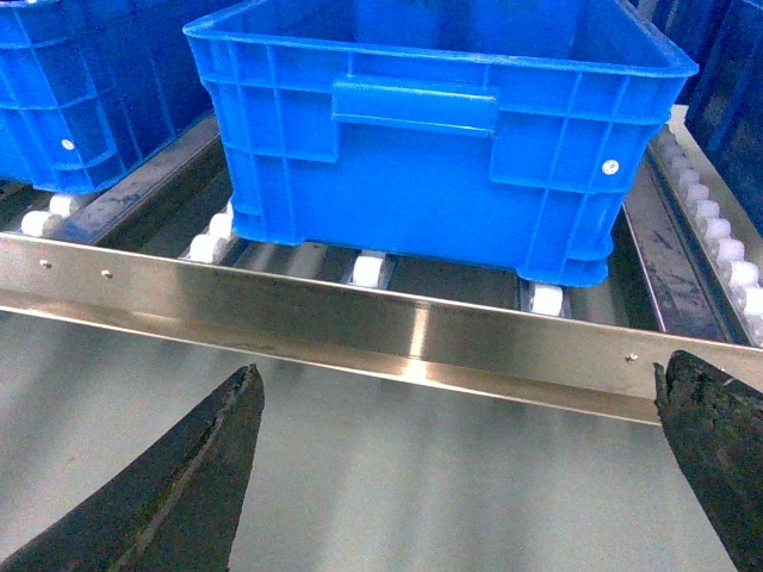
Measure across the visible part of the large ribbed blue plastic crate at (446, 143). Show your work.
Physical span ≈ 28.7 cm
Opposite edges: (223, 143), (647, 143)
Apparent span = 647 − 223 = 424 px
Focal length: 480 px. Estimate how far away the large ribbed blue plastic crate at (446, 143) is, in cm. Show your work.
Distance from the camera = focal length × physical span / apparent span = 480 × 28.7 / 424 = 32.5 cm
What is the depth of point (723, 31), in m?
0.613
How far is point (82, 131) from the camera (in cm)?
43.3
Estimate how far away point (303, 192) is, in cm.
36.3
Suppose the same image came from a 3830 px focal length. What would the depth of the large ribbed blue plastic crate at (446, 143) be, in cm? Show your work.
Distance from the camera = focal length × physical span / apparent span = 3830 × 28.7 / 424 = 259.2 cm
